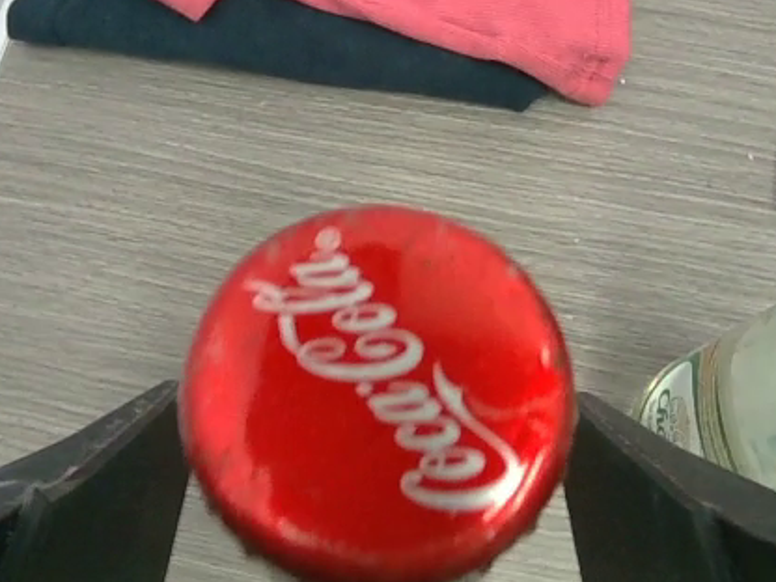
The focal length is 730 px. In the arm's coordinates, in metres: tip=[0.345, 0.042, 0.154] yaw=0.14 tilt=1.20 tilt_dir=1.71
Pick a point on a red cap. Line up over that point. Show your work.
Red cap: at (379, 407)
Where the gripper would land: (375, 401)
Gap right in the image ≈ 0.001 m
Gap up in the image ≈ -0.008 m
Image right, in the arm's axes = (cos(yaw), sin(yaw)) = (cos(0.14), sin(0.14)) = (0.990, 0.140)
Image up, in the arm's axes = (-sin(yaw), cos(yaw)) = (-0.140, 0.990)
Move = gap right × image right + gap up × image up = 0.001 × (0.990, 0.140) + (-0.008) × (-0.140, 0.990) = (0.002, -0.008) m
Target = tip + move = (0.345, 0.042) + (0.002, -0.008) = (0.347, 0.034) m
Distance to move = √(0.002² + (-0.008)²) = 0.008 m
Lined up before the move (within 0.02 m)? 0.008 < 0.02, so yes
